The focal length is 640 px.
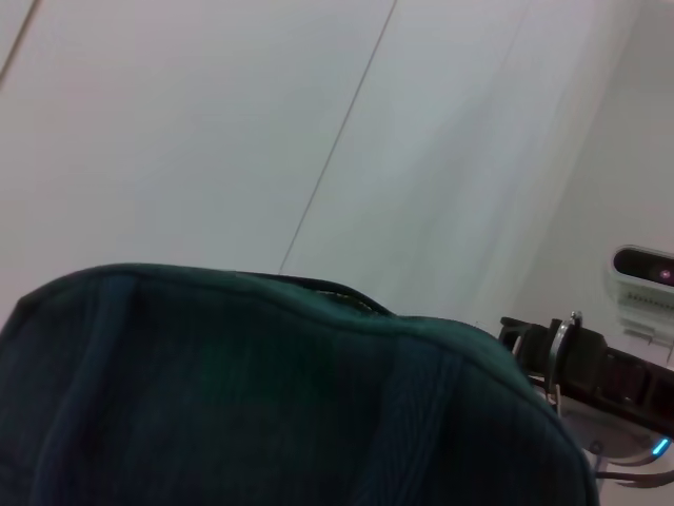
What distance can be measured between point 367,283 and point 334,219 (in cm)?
16.5

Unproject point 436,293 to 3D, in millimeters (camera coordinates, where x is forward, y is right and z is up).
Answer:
(1183, 196, -70)

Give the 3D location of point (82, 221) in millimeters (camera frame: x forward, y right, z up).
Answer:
(492, -188, 26)

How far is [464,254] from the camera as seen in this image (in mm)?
1239

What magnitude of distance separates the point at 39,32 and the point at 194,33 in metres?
0.13

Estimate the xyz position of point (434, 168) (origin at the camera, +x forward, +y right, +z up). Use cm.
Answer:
(98.6, 16.0, 13.5)

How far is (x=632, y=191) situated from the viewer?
1709mm

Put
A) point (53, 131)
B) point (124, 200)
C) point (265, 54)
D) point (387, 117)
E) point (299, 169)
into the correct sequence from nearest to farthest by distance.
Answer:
1. point (53, 131)
2. point (124, 200)
3. point (265, 54)
4. point (299, 169)
5. point (387, 117)

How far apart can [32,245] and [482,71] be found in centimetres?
76.8

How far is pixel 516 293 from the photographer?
5.564 feet

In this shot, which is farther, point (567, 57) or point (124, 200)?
point (567, 57)

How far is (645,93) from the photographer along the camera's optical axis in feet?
5.75

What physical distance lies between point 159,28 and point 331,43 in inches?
9.01

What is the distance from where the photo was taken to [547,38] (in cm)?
121.3

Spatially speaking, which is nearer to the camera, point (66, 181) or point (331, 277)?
point (66, 181)

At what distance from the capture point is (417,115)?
2.899 feet

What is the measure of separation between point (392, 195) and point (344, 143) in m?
0.17

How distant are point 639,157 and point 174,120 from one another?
152.9 cm

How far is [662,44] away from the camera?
176.5 cm

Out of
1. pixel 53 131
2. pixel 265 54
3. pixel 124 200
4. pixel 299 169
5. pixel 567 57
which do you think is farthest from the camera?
pixel 567 57

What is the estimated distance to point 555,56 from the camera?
1290mm

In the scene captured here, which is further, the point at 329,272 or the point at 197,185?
the point at 329,272

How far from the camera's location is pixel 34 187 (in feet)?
1.47
